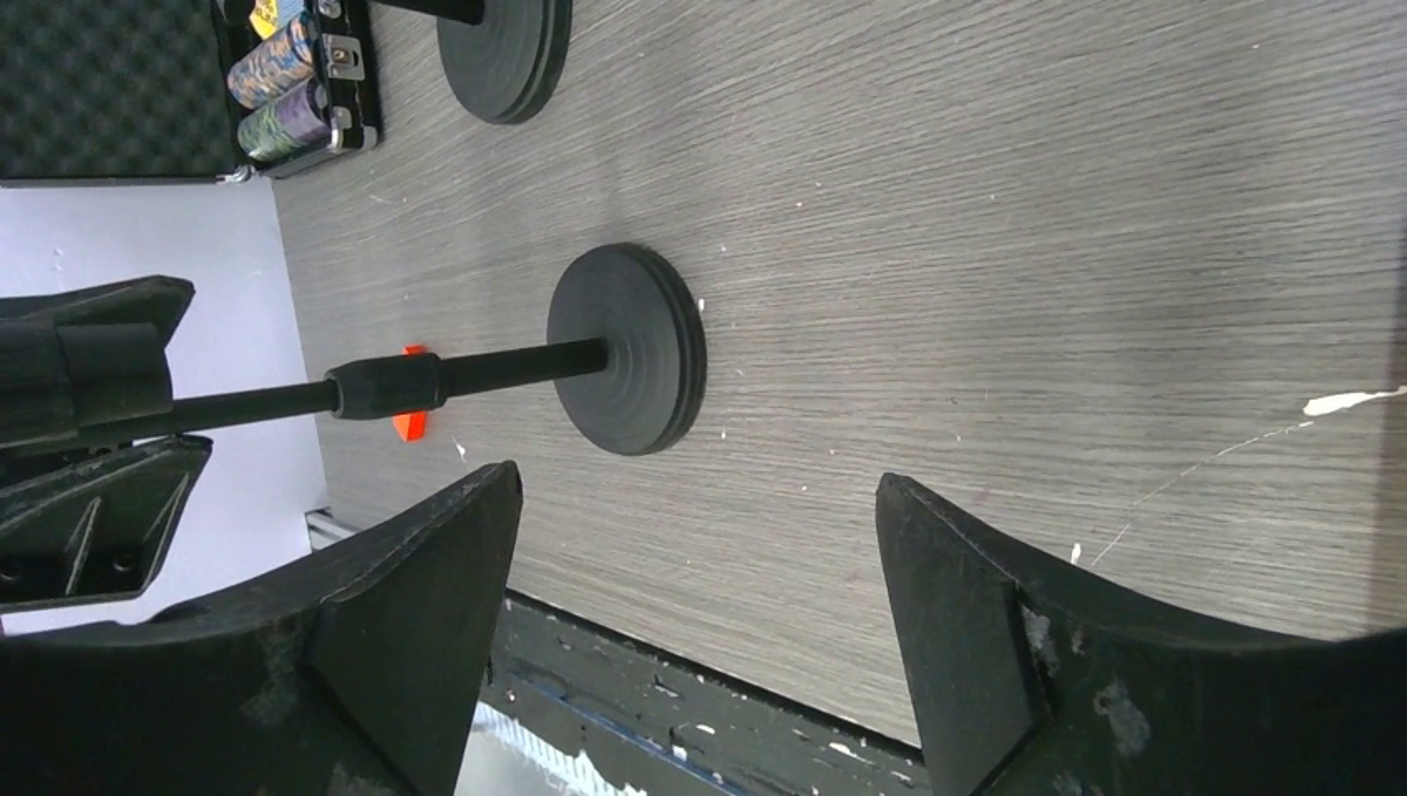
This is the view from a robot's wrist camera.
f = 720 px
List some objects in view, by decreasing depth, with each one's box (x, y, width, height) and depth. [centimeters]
- black foam-lined case: [0, 0, 382, 187]; 60.6 cm
- small orange object: [393, 343, 35, 100]; 55.9 cm
- cylindrical can: [237, 81, 93, 82]; 52.5 cm
- cylindrical can: [227, 12, 88, 97]; 51.7 cm
- black round-base stand: [380, 0, 192, 124]; 37.8 cm
- black round-base stand: [548, 244, 159, 212]; 34.7 cm

